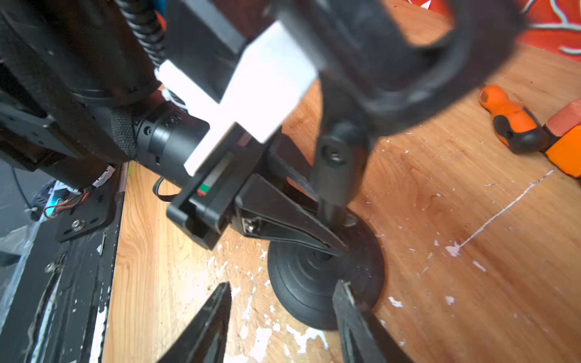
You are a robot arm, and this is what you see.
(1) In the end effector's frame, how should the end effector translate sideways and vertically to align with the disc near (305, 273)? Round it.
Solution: right by 0.02 m, down by 0.07 m
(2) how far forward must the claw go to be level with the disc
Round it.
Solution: around 0.07 m
